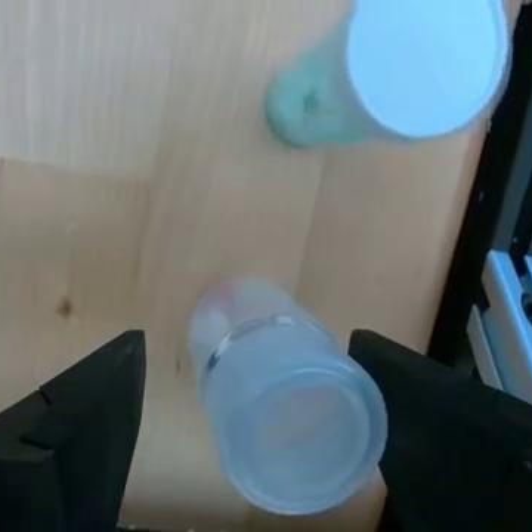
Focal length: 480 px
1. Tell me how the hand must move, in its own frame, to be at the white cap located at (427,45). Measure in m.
right 0.024 m, up 0.063 m, back 0.018 m
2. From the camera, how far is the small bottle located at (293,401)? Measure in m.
0.079 m
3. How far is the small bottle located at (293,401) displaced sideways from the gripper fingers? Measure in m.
right 0.005 m
